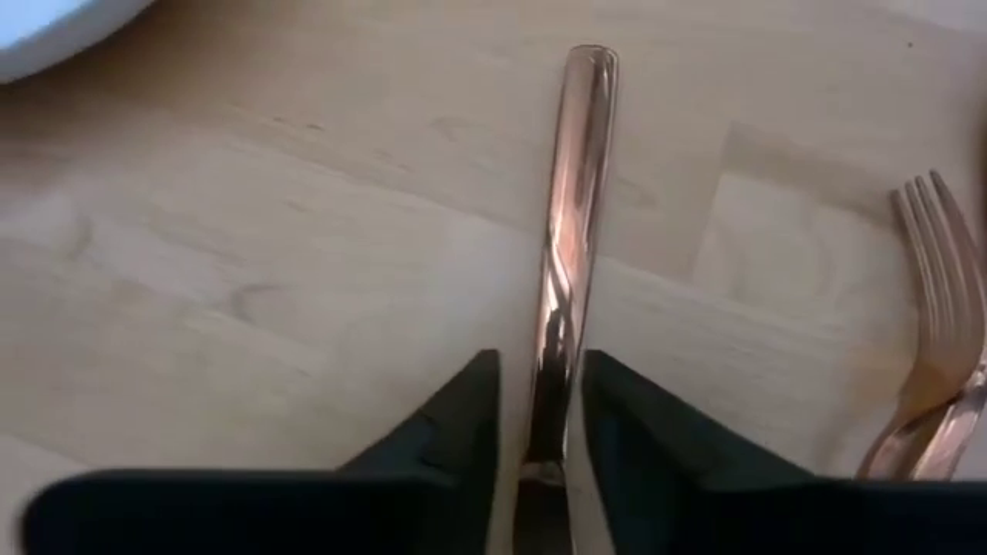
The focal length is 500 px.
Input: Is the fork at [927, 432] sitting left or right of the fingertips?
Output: Right for the fork at [927, 432].
